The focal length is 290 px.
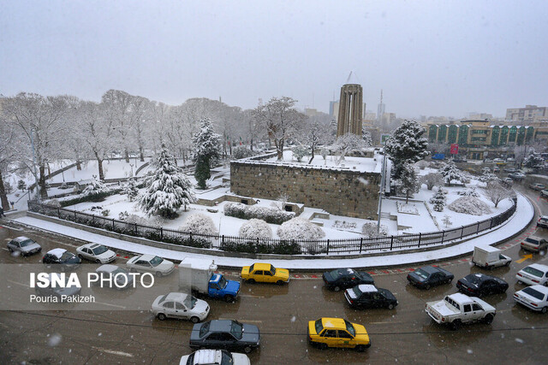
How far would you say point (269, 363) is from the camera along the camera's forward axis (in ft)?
30.7

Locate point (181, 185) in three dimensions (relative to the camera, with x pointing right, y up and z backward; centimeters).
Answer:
(-797, -29, -2486)

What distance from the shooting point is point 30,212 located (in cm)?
2353

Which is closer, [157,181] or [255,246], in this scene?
[255,246]

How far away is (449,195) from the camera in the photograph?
1430 inches

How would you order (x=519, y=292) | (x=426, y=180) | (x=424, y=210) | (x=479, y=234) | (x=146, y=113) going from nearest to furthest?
(x=519, y=292) → (x=479, y=234) → (x=424, y=210) → (x=426, y=180) → (x=146, y=113)

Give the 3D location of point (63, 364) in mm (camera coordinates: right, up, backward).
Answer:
(-6548, -5681, -9023)

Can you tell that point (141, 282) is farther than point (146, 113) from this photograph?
No

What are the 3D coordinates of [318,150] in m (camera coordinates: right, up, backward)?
(8.11, 5.72, -52.28)

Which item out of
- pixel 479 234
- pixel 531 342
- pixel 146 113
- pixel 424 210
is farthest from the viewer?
pixel 146 113

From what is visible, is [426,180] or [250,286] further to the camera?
[426,180]

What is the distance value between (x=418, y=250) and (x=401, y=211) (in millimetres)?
12334

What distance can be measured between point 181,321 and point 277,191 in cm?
2067

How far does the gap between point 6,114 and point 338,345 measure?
121 feet

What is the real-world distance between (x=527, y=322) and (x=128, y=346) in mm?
15298

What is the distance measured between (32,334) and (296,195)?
23217mm

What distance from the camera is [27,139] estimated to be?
30.4 metres

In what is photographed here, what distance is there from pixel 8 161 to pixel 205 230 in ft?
73.6

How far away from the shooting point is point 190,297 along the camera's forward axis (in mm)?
11750

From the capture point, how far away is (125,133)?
46781mm

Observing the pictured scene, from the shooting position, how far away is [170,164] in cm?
2459

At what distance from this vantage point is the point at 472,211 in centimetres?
2856

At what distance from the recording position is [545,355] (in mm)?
9898
